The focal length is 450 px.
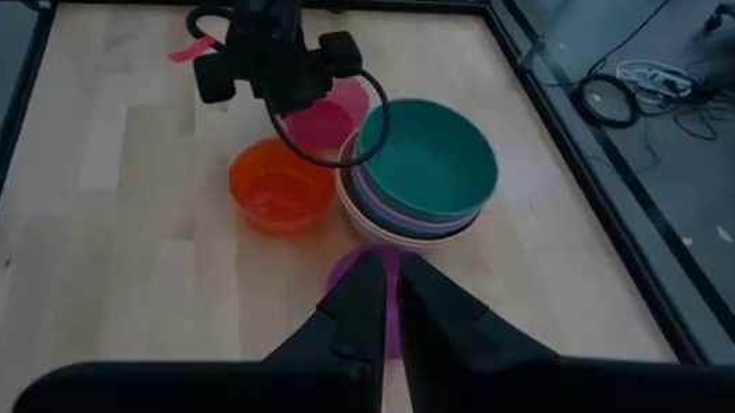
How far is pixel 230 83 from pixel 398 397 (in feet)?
1.223

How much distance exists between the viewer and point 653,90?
7.020 ft

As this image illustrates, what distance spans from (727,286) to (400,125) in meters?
1.656

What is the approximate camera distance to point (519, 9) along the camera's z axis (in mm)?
2410

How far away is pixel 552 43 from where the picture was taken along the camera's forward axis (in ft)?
7.444

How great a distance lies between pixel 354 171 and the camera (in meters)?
0.478

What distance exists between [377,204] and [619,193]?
62.89 inches

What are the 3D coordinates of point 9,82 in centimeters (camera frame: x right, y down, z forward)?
(-50.6, -17.5, 59.0)

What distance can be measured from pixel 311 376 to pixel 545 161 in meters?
0.691

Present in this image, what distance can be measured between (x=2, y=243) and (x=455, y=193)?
48.4 cm

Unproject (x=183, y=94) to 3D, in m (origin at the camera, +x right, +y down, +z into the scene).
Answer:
(-0.258, -0.156, 0.607)

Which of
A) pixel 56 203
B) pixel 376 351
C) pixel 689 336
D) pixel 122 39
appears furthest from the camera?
pixel 122 39

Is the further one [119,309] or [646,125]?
[646,125]

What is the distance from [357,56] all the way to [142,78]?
0.325m

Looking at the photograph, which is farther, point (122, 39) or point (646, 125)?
point (646, 125)

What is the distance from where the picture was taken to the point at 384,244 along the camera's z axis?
499 millimetres

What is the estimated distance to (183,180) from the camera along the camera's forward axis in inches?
20.81

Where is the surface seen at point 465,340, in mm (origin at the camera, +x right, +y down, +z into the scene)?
(14, 19, 64)

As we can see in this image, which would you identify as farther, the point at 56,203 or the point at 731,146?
the point at 731,146

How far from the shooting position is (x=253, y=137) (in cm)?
58.8

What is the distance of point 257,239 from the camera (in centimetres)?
50.5

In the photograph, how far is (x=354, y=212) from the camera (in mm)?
481

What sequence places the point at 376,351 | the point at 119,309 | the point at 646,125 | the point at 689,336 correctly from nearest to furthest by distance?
the point at 376,351 < the point at 119,309 < the point at 689,336 < the point at 646,125
